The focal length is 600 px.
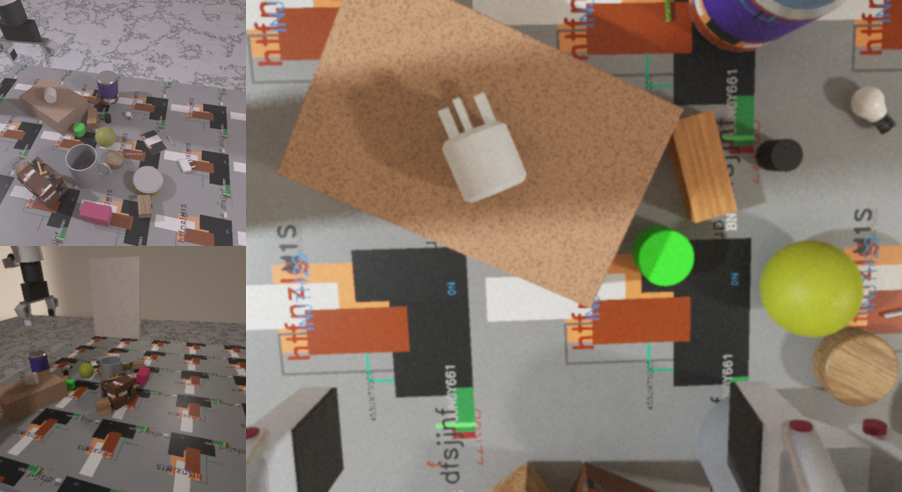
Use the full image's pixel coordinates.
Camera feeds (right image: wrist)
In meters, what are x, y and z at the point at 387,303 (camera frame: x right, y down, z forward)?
(-0.136, 0.042, 0.438)

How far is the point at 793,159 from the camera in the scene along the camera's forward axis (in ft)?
1.327

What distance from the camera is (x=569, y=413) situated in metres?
0.457

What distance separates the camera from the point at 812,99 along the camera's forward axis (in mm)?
429

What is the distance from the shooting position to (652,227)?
0.429 m

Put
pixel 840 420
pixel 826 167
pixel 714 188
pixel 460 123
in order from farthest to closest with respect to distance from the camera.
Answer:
1. pixel 840 420
2. pixel 826 167
3. pixel 714 188
4. pixel 460 123

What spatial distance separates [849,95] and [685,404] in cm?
25.7

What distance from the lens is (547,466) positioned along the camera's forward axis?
46.3 cm

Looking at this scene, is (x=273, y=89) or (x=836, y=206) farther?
(x=836, y=206)

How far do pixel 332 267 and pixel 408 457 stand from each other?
0.508 ft

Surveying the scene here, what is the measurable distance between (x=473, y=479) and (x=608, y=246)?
224 mm

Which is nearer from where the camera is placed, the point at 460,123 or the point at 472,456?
the point at 460,123

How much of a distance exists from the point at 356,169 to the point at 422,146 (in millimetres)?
42

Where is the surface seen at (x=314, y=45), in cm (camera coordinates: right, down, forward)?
(-17.6, -13.7, 40.9)

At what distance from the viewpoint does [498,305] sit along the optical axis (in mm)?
442

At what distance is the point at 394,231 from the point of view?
430mm

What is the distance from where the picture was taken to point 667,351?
0.453 meters
